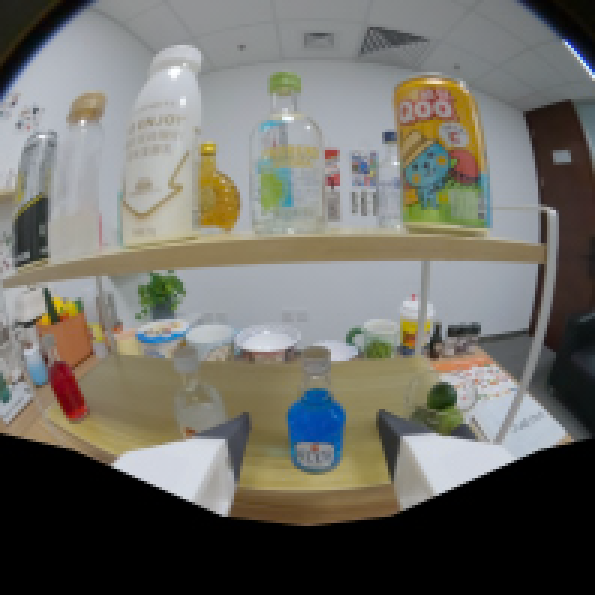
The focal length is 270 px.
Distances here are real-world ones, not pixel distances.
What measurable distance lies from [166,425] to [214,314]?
1953 mm

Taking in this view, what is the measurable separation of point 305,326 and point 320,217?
200.4 cm

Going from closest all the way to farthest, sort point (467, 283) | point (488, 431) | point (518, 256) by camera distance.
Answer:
point (518, 256) < point (488, 431) < point (467, 283)

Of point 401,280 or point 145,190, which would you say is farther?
point 401,280

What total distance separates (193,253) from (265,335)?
53.7cm

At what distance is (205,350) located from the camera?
56.0 cm

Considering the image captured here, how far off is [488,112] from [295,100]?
286.7cm

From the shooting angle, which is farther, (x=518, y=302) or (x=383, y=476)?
(x=518, y=302)

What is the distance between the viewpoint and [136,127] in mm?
106

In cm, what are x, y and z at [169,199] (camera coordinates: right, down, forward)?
(-7.0, -5.3, 12.5)

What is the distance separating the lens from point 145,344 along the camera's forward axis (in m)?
0.54

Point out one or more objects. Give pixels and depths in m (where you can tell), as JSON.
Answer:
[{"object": "small amber bottle", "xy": [217, 193], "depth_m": 0.228}, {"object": "small plant", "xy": [157, 295], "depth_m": 1.287}, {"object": "tall white bottle", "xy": [160, 148], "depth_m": 0.113}, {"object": "metal shelf post", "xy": [545, 314]}, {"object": "blue bottle", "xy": [317, 434], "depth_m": 0.155}, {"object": "red bottle", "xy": [64, 389]}]

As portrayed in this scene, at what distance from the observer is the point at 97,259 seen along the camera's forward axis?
0.362 feet

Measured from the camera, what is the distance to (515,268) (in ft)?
6.28

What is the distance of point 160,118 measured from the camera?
0.349 feet

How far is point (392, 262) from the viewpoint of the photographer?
1947 mm

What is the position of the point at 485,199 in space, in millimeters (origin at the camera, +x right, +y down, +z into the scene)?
(96, -50, 102)

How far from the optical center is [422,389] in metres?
0.19
